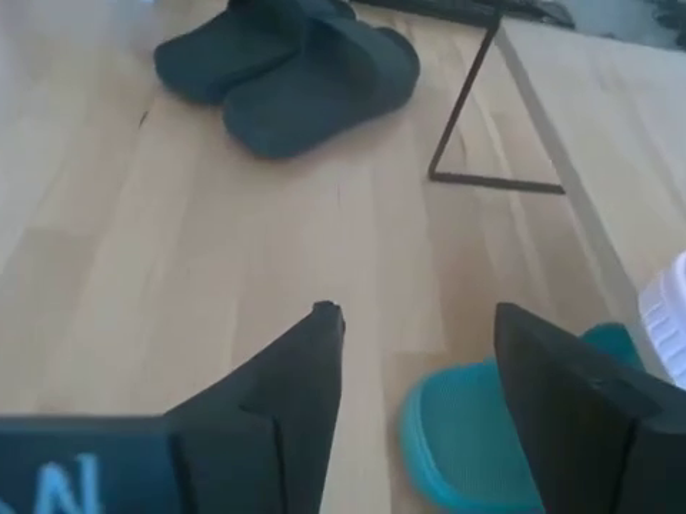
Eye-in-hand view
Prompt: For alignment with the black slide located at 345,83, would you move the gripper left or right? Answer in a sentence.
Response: The lateral correction needed for the black slide located at 345,83 is to the left.

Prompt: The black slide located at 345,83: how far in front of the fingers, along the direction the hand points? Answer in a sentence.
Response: The axial distance from the jaws to the black slide located at 345,83 is 35.3cm.

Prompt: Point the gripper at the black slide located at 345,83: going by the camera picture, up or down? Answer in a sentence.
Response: For pointing at the black slide located at 345,83, the required shift in the wrist image is up.

